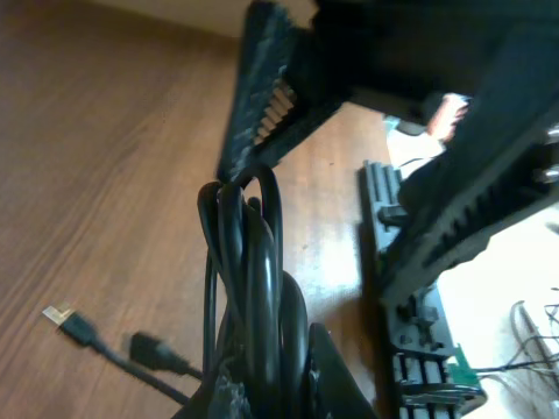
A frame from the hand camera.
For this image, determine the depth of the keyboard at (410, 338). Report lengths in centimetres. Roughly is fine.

37 cm

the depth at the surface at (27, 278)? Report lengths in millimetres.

355 mm

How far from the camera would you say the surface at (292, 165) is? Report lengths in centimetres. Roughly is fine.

56 cm

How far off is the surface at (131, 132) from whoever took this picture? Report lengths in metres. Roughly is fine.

0.53 m

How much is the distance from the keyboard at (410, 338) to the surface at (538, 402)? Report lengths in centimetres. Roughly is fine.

139 cm

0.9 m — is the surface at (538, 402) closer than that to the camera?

no

